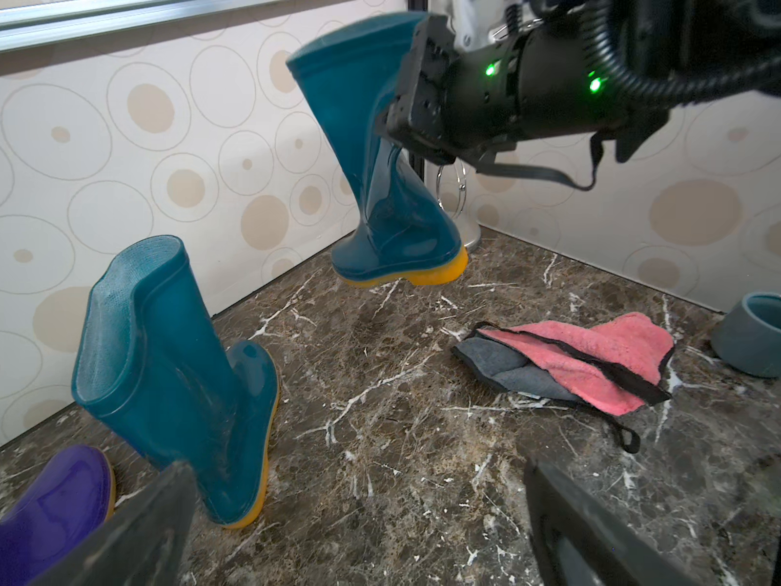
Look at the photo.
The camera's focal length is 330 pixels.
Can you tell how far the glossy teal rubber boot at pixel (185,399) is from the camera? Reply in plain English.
The glossy teal rubber boot at pixel (185,399) sits 24.5 cm from the camera.
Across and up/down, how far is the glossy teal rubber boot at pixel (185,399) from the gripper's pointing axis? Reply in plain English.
In the end effector's frame, pointing the fingers straight at the glossy teal rubber boot at pixel (185,399) calls for a shift of 13.0 cm to the left and 9.0 cm down.
